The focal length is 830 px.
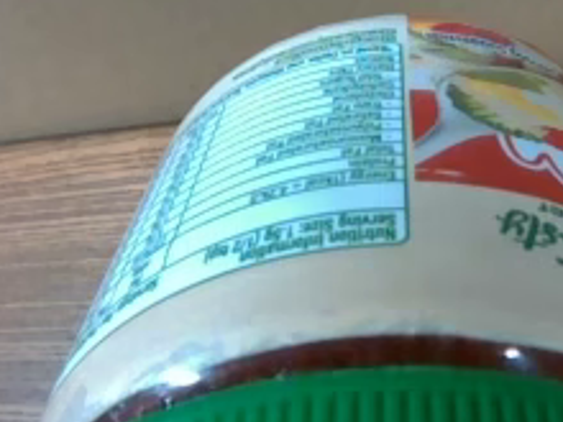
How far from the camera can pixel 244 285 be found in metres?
0.071

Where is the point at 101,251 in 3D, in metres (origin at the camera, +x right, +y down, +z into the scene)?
(-0.060, 0.013, 0.296)

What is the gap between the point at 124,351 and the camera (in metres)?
0.074

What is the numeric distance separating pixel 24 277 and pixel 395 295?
0.867 feet

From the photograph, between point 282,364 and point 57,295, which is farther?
point 57,295

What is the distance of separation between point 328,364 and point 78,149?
10.78 inches

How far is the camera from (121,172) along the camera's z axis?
0.307 m

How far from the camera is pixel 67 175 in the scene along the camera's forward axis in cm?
32.0

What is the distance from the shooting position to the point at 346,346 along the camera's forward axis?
2.47 inches

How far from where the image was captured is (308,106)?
0.303 ft

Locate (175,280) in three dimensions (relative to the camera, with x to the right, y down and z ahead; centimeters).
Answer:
(-0.9, 0.6, 7.7)

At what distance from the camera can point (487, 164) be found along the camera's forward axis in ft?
0.258

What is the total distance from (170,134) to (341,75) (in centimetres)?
21.3

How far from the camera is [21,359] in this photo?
0.296 m

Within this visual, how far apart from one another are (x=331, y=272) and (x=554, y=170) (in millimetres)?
27

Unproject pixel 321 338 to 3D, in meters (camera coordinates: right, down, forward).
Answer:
(0.003, 0.010, 0.064)

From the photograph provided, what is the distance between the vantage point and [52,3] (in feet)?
0.789

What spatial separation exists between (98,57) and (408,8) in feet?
0.342

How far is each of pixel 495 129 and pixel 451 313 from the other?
2.7 cm

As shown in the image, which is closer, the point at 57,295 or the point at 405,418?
the point at 405,418
